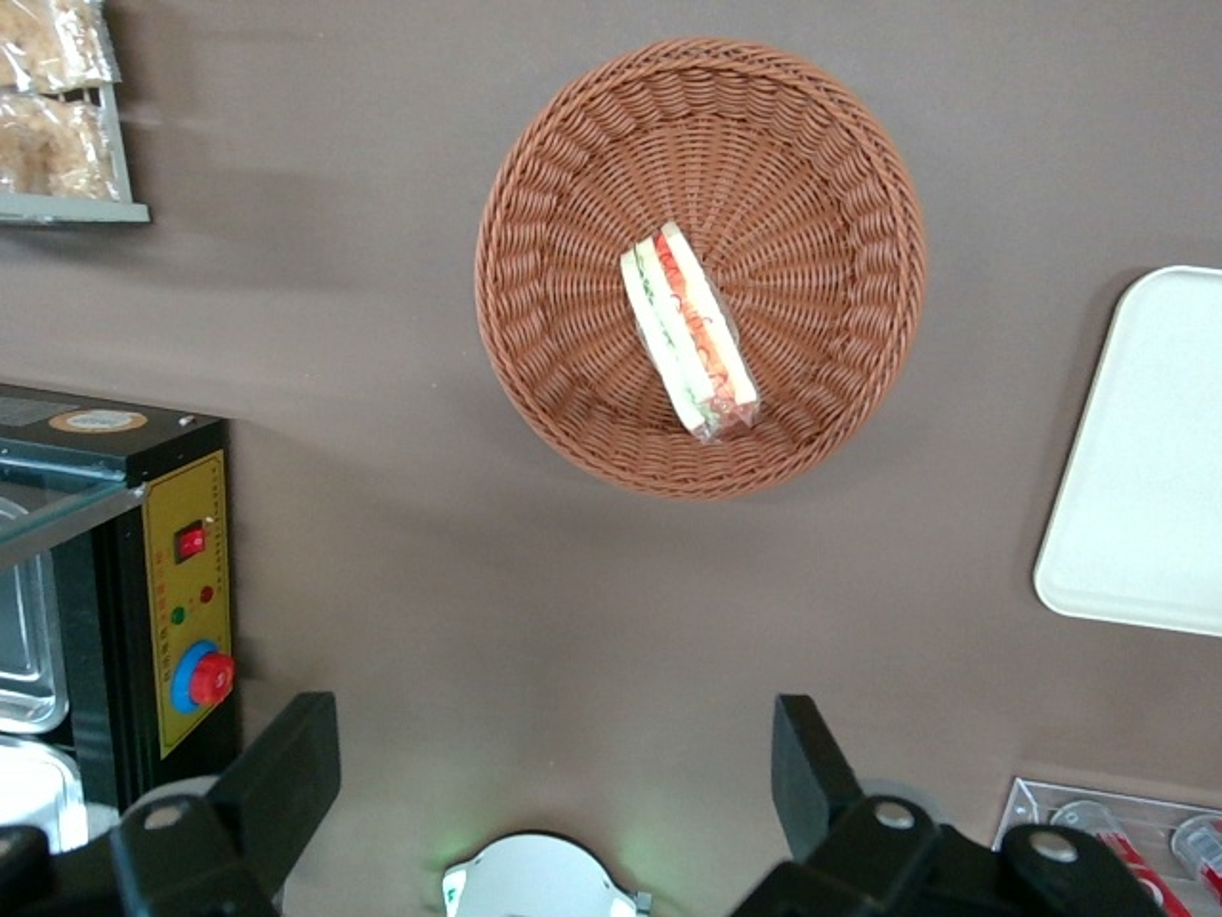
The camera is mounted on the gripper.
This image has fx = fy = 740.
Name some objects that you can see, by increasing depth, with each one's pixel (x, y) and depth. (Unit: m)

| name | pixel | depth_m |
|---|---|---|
| wrapped sandwich | [684, 327] | 0.460 |
| round wicker basket | [789, 193] | 0.505 |
| packaged bread | [48, 146] | 0.509 |
| gray rack | [111, 127] | 0.517 |
| black toaster oven | [117, 667] | 0.526 |
| white tray | [1133, 535] | 0.561 |
| clear plastic bin | [1150, 824] | 0.626 |

